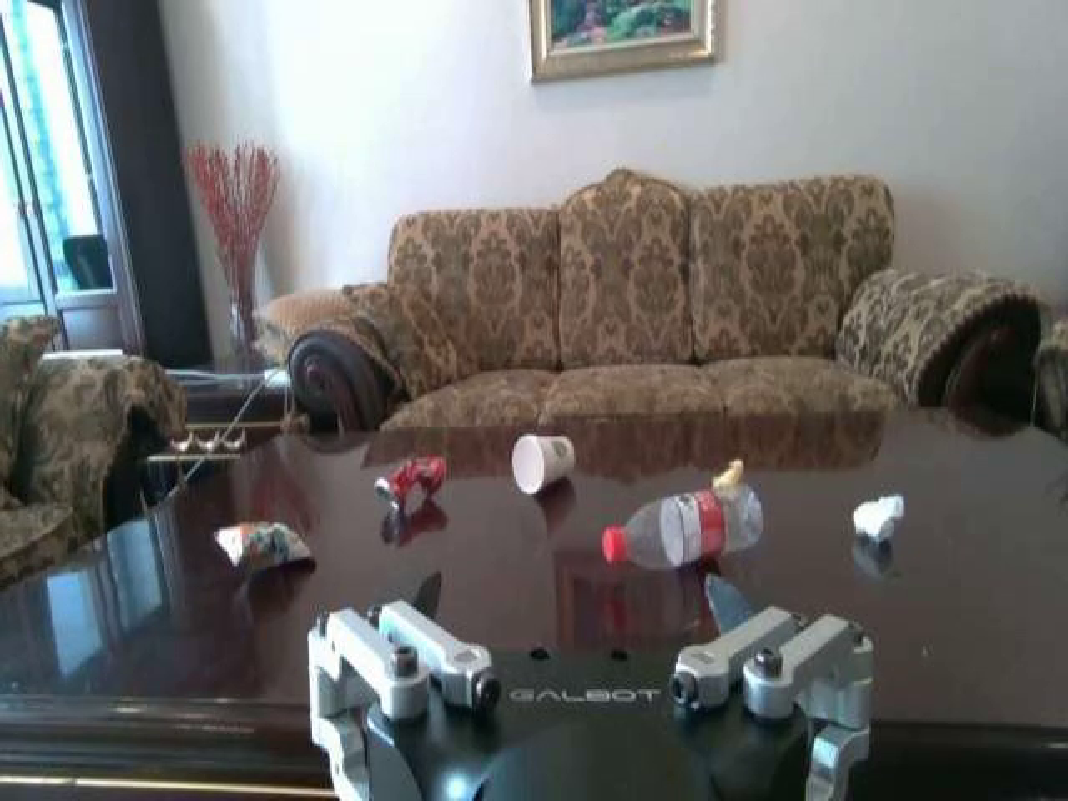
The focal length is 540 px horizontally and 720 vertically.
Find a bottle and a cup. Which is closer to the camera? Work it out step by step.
Bottle: pixel (676, 529), depth: about 66.8 cm
Cup: pixel (543, 459), depth: about 90.2 cm
Compare the depths: 66.8 < 90.2
Answer: bottle
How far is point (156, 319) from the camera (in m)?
2.552
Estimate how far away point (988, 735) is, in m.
0.452
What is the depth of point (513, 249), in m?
2.279
